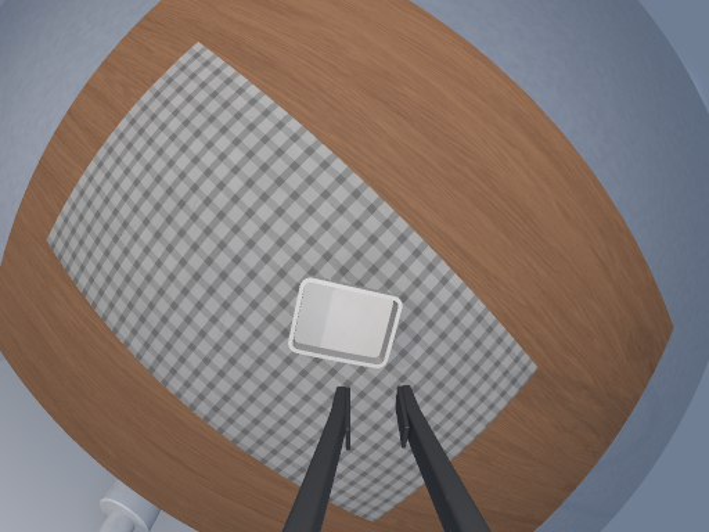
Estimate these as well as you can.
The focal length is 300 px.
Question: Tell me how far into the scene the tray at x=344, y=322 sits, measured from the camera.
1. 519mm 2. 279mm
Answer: 2

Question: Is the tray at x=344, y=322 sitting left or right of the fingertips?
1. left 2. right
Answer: 1

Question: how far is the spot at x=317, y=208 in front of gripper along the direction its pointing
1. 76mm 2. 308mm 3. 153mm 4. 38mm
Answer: 3

